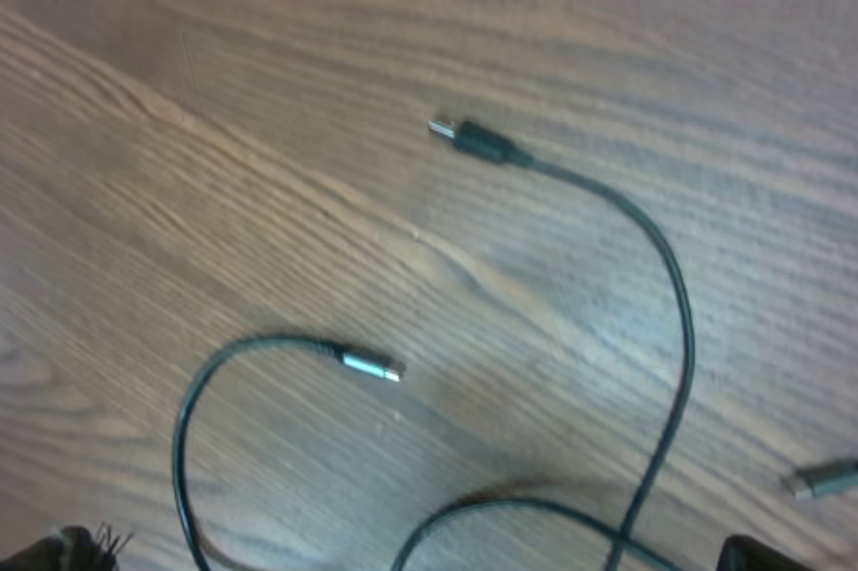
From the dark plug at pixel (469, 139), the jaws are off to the left as seen in the photo.
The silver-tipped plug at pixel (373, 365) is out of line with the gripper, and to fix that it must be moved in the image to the right.
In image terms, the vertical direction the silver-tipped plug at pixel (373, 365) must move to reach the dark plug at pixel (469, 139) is up.
